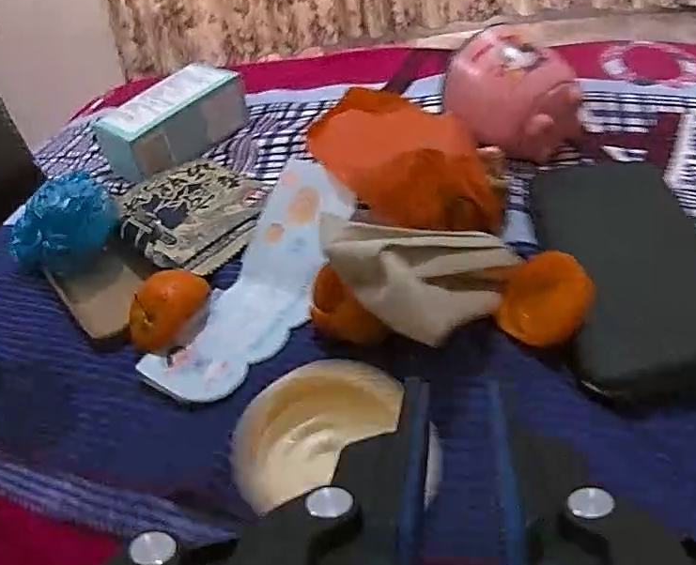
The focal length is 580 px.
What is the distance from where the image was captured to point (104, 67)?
1.845 metres

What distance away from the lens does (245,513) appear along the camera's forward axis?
19.0 cm

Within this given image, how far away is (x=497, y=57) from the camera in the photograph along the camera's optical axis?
319 mm

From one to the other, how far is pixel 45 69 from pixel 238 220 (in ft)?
5.747

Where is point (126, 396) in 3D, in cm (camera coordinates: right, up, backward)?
(-10.4, -5.3, -25.2)

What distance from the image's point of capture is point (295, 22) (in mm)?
2251

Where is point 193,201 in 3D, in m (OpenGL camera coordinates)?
(-0.099, 0.049, -0.354)

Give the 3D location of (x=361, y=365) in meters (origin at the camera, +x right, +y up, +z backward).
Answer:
(0.005, -0.034, -0.239)

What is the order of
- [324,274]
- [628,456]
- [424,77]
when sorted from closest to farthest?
[628,456]
[324,274]
[424,77]

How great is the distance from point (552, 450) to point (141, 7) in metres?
2.482

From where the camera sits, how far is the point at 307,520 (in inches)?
2.94

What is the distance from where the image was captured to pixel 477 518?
0.569 feet

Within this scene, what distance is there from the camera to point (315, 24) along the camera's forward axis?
227.0 centimetres

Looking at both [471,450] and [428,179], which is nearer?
[471,450]

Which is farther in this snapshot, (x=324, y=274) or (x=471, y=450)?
(x=324, y=274)

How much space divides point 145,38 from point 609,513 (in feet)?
8.234

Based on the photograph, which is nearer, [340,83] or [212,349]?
[212,349]

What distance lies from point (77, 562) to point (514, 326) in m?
0.200

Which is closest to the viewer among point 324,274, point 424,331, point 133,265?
point 424,331

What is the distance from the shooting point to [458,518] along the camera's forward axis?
17.5 cm

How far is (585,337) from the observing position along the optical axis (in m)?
0.211

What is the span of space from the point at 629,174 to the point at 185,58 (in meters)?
2.331

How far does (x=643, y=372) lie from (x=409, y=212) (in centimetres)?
13.7
